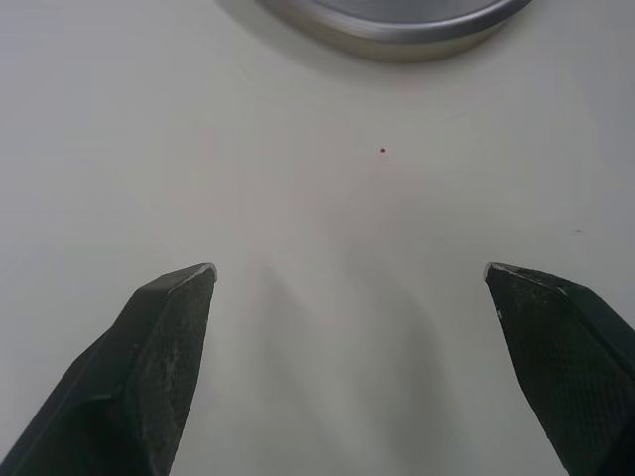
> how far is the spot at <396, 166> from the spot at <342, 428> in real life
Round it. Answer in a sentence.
The spot at <342, 428> and the spot at <396, 166> are 10 cm apart.
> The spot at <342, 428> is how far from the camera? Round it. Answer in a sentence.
The spot at <342, 428> lies at roughly 13 cm from the camera.
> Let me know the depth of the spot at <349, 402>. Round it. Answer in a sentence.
Seen from the camera, the spot at <349, 402> lies at a depth of 13 cm.
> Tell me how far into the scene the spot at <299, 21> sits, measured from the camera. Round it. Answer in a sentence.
The picture puts the spot at <299, 21> at a depth of 16 cm.
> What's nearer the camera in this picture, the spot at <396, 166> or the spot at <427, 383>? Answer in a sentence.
Between the spot at <396, 166> and the spot at <427, 383>, the lens is nearest to the spot at <427, 383>.
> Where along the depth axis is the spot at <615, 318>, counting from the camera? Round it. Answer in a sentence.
In camera coordinates, the spot at <615, 318> has a depth of 7 cm.
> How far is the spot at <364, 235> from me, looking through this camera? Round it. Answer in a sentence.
The spot at <364, 235> has a depth from the camera of 15 cm.
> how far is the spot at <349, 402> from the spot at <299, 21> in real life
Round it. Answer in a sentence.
The spot at <299, 21> and the spot at <349, 402> sit about 15 cm from each other.
